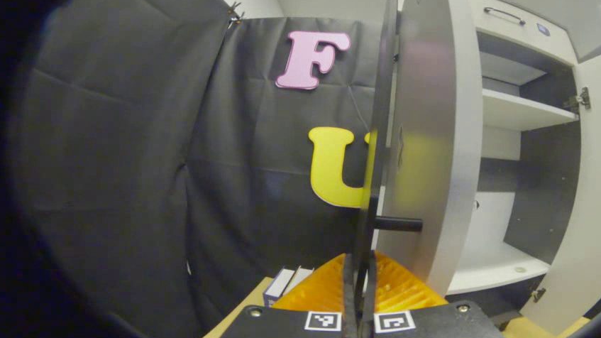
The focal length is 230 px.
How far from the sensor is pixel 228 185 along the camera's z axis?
2.735 ft

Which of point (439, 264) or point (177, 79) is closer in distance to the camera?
point (439, 264)

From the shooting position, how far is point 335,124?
2.607 ft

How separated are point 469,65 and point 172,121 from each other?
103.1cm

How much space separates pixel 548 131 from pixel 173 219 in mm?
1280

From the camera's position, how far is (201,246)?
33.56 inches

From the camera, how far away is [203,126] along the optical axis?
0.863 metres

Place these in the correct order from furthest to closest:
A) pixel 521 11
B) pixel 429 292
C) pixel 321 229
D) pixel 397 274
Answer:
pixel 321 229, pixel 521 11, pixel 397 274, pixel 429 292

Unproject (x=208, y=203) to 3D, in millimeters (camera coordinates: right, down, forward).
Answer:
(-368, 159, 843)

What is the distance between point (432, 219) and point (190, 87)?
1.049m

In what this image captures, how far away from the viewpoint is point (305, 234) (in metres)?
0.784

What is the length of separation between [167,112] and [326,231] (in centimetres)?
86.1

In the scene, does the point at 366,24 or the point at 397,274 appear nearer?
the point at 397,274

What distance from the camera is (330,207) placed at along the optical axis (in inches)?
30.49

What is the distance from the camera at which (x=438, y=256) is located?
10.2 centimetres

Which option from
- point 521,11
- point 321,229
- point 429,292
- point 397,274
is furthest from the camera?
point 321,229

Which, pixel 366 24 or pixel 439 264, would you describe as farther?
pixel 366 24

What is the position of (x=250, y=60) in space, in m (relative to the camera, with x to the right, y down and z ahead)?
(-0.242, -0.505, 0.855)

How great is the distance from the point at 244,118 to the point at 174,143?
1.118 feet

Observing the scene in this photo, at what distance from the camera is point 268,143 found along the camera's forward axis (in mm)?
825

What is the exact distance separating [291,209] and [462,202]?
2.379 ft

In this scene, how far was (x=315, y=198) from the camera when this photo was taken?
786 mm

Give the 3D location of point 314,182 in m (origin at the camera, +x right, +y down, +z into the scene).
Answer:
(0.049, 0.056, 0.803)
